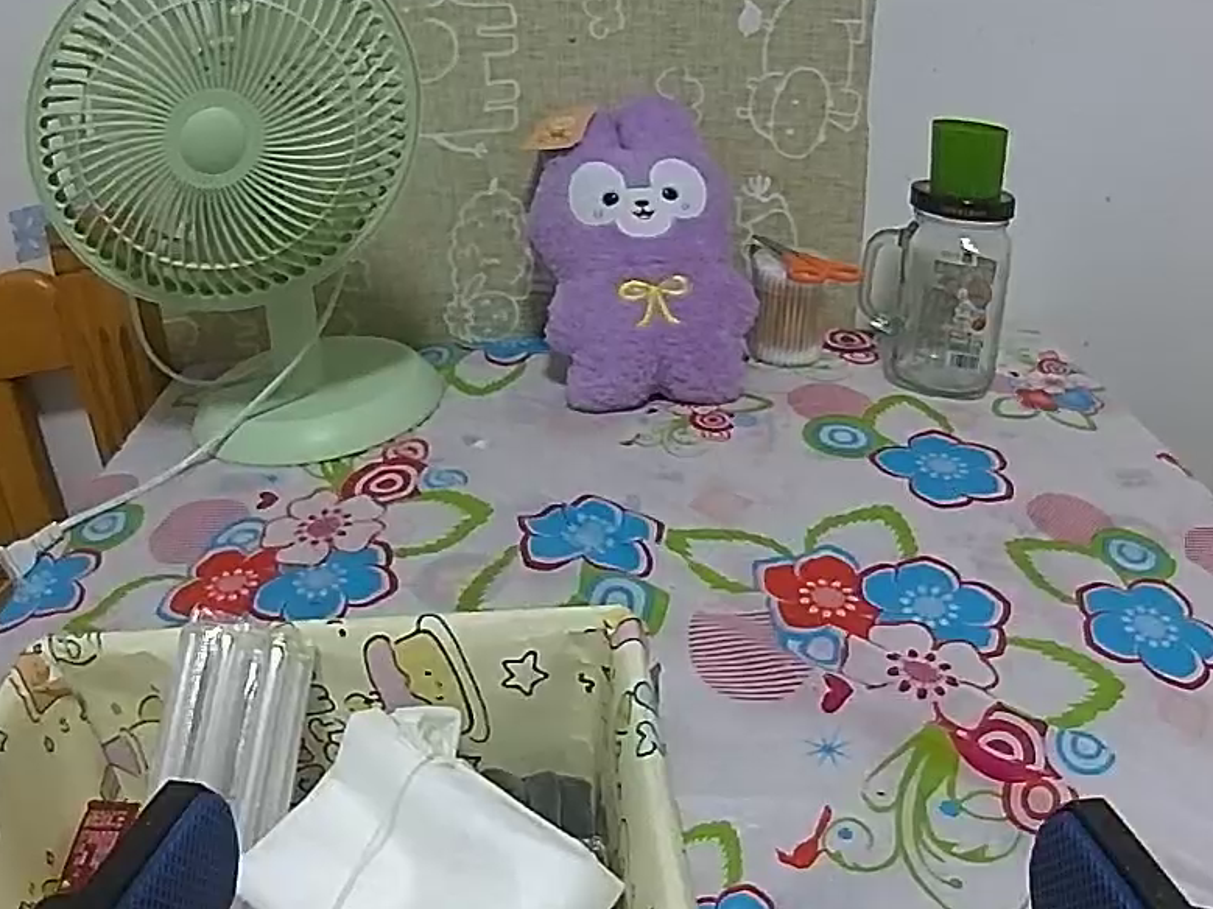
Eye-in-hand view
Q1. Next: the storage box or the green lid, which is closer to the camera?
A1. The storage box

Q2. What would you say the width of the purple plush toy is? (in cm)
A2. Approximately 12.1 cm

